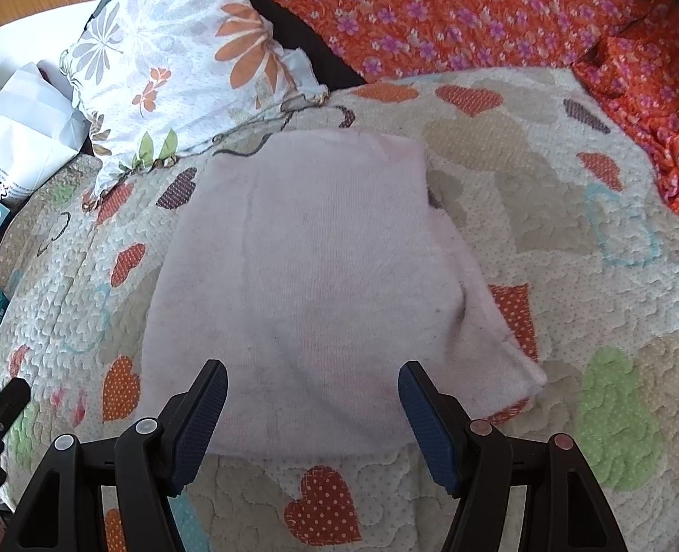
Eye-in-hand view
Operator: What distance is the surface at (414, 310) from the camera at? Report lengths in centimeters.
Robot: 14.7
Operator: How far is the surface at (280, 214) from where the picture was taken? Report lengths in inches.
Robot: 7.8
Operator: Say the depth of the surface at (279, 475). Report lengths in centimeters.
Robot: 14.1
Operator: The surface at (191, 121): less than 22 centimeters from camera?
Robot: No
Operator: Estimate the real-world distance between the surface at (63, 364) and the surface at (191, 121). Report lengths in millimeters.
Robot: 366
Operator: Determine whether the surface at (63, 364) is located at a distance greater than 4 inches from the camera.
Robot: Yes
